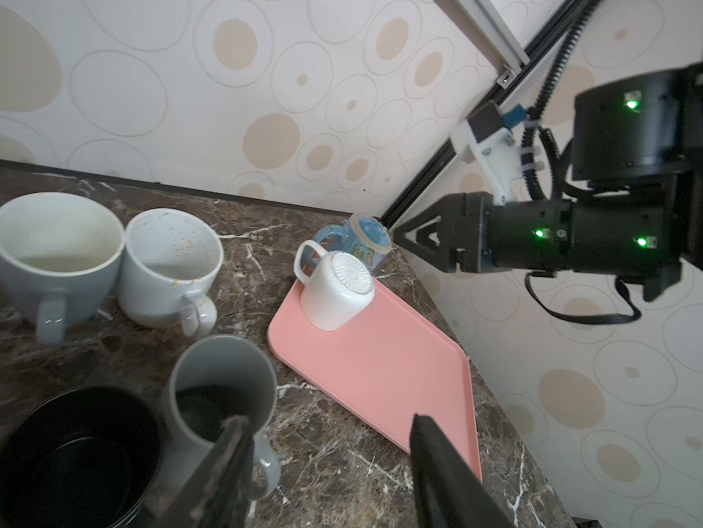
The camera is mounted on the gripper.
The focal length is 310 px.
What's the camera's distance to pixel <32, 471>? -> 0.206 m.
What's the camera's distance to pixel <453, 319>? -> 0.788 m.
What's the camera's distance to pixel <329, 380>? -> 0.421 m.
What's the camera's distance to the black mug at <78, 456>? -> 0.227 m.
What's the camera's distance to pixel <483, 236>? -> 0.269 m.
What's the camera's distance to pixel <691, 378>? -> 0.522 m.
